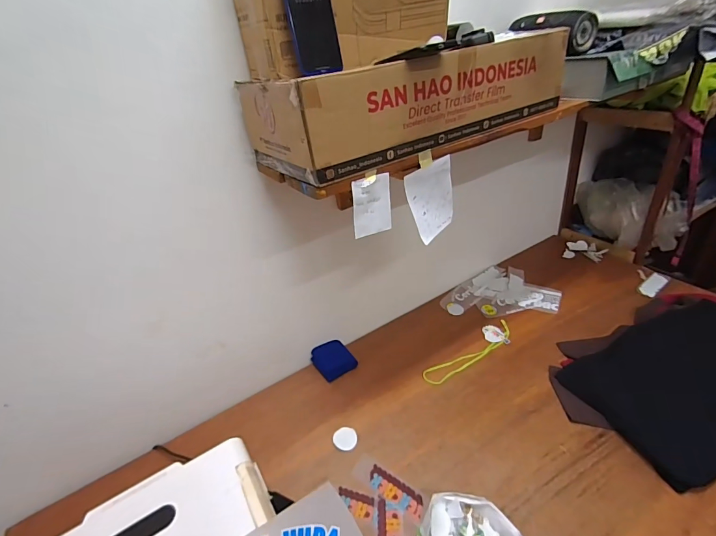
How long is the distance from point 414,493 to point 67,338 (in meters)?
0.83

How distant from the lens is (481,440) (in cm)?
90.8

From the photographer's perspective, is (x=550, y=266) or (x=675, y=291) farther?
(x=550, y=266)

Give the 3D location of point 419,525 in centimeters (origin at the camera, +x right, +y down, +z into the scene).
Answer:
(12.6, 53.0, 76.8)

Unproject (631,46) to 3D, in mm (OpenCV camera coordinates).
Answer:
(629, -510, 860)

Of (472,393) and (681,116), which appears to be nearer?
(472,393)

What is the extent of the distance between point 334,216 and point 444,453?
0.67m

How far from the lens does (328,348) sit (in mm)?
1183

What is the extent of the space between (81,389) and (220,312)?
1.120ft

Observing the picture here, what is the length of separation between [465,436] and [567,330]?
502 mm

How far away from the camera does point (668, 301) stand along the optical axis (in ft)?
3.78

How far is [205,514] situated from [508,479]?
62.8 cm

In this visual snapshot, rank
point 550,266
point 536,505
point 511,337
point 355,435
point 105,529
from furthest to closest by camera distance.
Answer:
point 550,266 > point 511,337 > point 355,435 > point 536,505 > point 105,529

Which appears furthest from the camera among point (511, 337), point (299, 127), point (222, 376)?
point (511, 337)

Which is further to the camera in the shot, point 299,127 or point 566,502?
point 566,502

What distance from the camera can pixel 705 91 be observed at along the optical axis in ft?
3.80

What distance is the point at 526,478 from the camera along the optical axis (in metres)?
0.82

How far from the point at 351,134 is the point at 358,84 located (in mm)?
72

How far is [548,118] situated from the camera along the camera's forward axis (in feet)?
2.74

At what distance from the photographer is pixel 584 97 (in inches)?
35.26

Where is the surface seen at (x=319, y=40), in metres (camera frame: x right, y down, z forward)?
(-0.061, -0.362, 0.596)

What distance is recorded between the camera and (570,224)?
1.61 m

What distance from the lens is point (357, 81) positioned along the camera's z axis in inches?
22.30
